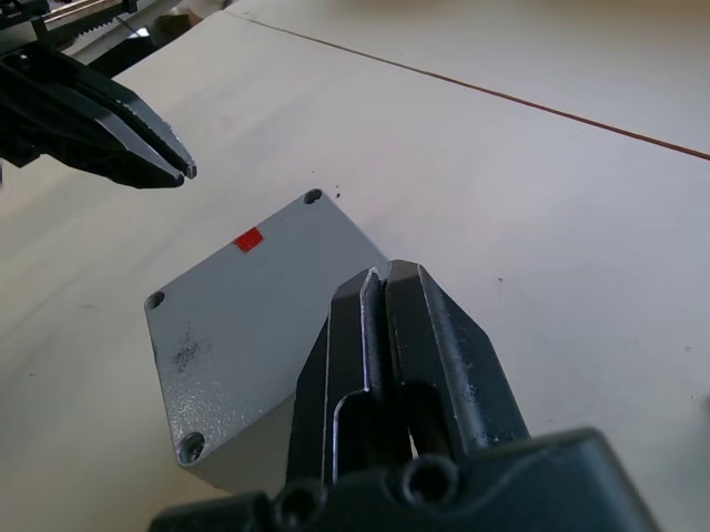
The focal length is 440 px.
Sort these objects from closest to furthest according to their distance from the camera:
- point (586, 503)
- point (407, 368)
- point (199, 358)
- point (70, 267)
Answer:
1. point (586, 503)
2. point (407, 368)
3. point (199, 358)
4. point (70, 267)

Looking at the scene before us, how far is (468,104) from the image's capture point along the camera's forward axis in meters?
0.254

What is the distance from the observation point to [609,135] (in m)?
0.211

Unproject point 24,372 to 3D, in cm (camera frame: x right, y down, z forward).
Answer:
(-17.7, 5.9, 22.8)

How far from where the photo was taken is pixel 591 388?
137 millimetres

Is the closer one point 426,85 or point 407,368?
point 407,368

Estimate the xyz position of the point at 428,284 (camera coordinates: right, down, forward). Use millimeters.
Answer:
(13, 4, 79)

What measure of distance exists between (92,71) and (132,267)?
5.21 inches

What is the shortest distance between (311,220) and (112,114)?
7.9 centimetres

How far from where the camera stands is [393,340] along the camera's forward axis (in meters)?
0.069

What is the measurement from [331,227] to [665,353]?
0.116m

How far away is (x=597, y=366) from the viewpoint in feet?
0.461

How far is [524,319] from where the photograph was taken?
155mm

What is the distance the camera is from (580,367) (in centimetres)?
14.1

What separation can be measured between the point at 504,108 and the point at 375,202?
0.327 ft

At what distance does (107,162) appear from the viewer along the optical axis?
15.3 centimetres

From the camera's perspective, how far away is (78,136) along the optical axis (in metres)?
0.147

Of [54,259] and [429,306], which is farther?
[54,259]

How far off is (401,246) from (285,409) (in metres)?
0.098

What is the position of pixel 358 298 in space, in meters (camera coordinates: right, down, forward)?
(0.000, 0.006, 0.078)

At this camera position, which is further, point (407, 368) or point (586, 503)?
point (407, 368)

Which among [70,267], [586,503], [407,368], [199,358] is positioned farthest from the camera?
[70,267]

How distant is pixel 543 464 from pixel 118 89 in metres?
0.177
